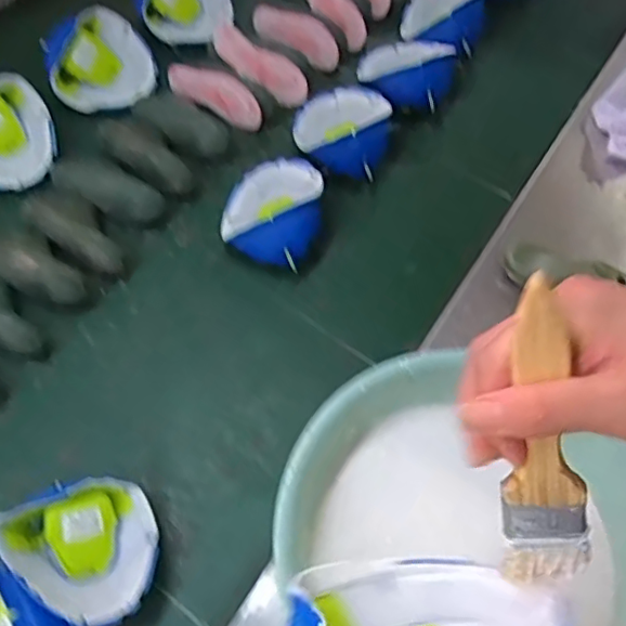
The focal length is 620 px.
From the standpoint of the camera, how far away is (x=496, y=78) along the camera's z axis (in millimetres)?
905

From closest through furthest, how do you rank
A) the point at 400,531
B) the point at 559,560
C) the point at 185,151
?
the point at 559,560
the point at 400,531
the point at 185,151

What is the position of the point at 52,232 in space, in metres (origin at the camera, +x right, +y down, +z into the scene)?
(-0.299, -0.092, 0.714)

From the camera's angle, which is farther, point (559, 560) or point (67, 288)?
point (67, 288)

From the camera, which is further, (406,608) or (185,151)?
(185,151)

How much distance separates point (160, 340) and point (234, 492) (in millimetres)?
193

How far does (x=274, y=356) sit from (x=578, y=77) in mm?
632

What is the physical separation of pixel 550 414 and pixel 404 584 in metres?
0.17

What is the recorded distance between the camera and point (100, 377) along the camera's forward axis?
0.67 meters

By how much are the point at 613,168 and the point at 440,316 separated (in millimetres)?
342

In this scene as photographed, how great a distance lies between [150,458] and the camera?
642 millimetres

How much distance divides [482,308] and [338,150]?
0.26 m

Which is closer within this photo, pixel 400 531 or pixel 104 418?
pixel 400 531

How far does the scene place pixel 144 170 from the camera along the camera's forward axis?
769mm

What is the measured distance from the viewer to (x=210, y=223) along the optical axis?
77.9 cm

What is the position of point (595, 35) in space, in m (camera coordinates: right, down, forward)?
(0.433, -0.426, 0.956)

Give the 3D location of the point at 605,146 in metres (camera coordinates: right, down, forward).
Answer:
(0.395, -0.224, 0.841)

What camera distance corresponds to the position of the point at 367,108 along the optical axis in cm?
81.4

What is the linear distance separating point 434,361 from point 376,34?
60.6 centimetres

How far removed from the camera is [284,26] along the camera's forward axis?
886mm

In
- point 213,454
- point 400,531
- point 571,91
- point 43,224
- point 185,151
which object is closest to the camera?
point 400,531

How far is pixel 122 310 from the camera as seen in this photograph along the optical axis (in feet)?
2.34

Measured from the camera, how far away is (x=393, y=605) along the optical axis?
34.7 centimetres
